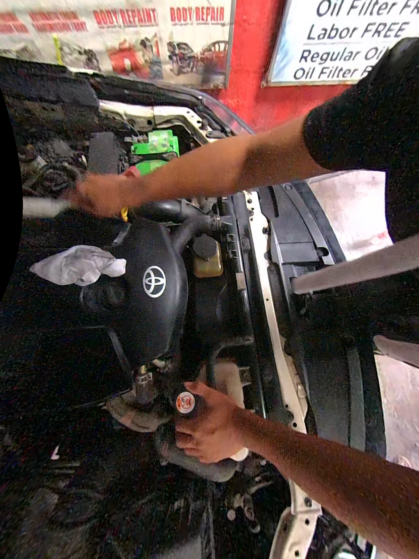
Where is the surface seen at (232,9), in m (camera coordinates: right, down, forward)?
(0.142, -1.677, 1.119)

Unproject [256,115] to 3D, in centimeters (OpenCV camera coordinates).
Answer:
(45.6, -159.5, 175.2)

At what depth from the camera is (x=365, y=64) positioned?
4.800 feet

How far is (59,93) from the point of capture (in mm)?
596

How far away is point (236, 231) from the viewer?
528 mm

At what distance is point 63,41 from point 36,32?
14.7 cm

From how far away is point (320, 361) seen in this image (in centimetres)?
46.0

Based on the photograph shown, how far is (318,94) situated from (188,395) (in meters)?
2.60

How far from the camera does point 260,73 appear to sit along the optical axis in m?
1.43

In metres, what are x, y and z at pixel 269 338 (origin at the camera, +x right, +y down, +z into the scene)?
(0.154, 0.153, 0.466)

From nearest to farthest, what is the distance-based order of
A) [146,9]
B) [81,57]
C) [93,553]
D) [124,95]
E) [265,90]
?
[93,553], [124,95], [146,9], [81,57], [265,90]

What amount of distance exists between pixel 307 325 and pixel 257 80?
2.03 metres

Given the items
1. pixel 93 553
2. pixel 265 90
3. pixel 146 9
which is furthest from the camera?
pixel 265 90

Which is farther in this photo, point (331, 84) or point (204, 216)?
point (331, 84)

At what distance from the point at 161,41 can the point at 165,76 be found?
156mm

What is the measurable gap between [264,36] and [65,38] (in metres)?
1.32

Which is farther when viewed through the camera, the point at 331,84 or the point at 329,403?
the point at 331,84

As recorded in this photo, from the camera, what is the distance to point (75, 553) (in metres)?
0.30

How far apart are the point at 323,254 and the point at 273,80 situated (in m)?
1.76

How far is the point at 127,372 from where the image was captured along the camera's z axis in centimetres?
38.8

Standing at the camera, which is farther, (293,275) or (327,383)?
(293,275)

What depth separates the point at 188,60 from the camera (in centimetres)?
126.9

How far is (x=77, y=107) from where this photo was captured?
0.63 meters
